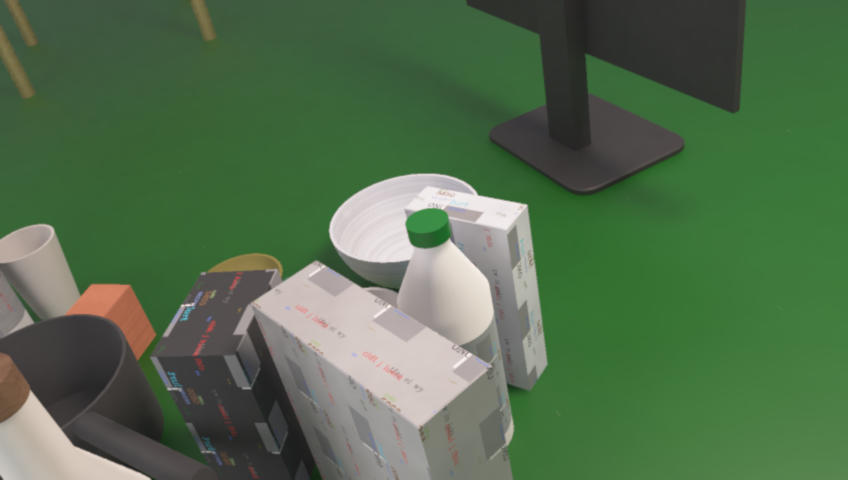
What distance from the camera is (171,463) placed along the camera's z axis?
1.685ft

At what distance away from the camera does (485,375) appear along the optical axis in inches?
16.34

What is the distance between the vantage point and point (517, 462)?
0.61m

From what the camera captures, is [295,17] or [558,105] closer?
[558,105]

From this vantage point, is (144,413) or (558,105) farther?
(558,105)

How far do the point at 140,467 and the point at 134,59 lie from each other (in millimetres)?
1270

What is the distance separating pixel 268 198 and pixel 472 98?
35.0cm

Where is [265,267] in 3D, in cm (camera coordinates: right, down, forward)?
(-17.9, 3.1, 86.2)

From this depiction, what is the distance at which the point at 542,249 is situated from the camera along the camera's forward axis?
2.711ft

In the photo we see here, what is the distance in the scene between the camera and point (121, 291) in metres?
0.78

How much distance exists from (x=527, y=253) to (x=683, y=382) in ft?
0.59

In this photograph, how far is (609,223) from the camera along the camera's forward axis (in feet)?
2.76

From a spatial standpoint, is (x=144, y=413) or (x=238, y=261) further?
(x=238, y=261)

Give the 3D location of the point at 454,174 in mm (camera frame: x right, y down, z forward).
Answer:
(39, -85, 988)

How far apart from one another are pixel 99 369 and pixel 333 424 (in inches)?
14.40

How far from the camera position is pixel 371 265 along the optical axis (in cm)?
75.1

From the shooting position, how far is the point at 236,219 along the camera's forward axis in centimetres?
99.7
